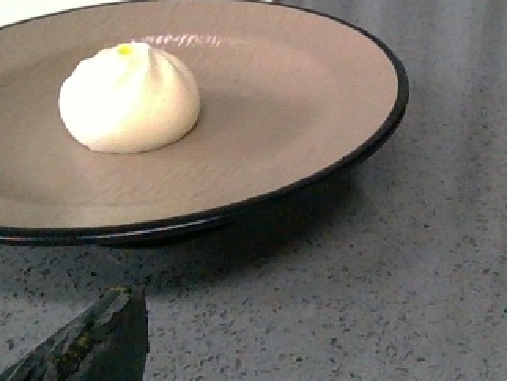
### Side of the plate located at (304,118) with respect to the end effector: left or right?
From what I can see, left.

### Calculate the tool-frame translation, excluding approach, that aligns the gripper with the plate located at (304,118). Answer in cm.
The gripper should go 2.3 centimeters left and 5.6 centimeters down.

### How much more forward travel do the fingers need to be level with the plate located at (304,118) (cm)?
Still 18.1 centimeters.

